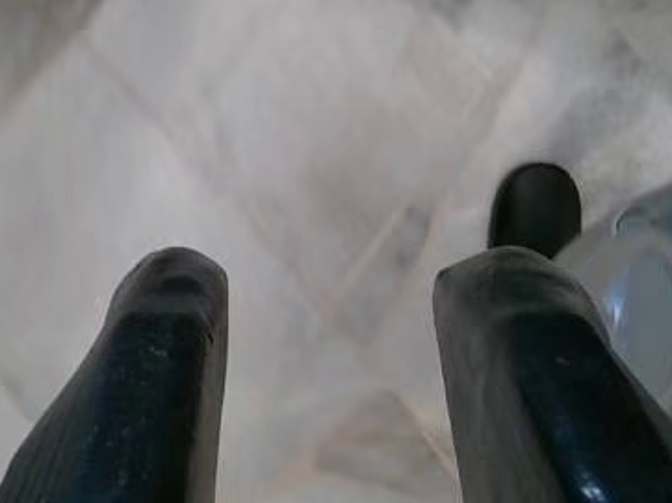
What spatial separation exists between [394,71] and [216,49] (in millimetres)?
153

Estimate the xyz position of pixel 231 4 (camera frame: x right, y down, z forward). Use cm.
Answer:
(-9.0, -21.1, 63.3)

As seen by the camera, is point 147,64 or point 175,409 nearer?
point 175,409

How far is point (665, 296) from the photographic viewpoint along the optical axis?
272mm

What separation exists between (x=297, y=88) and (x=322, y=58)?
0.032 meters

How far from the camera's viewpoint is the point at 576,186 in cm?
61.9

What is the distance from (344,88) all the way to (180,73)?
0.142m

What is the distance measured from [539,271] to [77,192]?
62.5cm

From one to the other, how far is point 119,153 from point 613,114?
0.413 meters

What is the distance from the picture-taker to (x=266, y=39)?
63.2 cm

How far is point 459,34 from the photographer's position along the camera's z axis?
0.621 meters

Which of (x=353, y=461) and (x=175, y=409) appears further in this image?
(x=353, y=461)

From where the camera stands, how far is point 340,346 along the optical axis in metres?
0.641

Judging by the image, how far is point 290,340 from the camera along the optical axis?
644 mm

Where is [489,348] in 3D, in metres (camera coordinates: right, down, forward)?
(0.015, 0.010, 0.076)

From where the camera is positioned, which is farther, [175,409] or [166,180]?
[166,180]

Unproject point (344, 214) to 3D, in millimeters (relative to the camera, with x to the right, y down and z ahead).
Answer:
(6, -32, 635)

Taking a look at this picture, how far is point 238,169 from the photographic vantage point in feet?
2.098

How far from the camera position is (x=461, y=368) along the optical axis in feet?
0.300

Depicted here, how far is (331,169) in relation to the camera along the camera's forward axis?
0.633 meters

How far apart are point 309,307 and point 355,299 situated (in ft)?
0.130
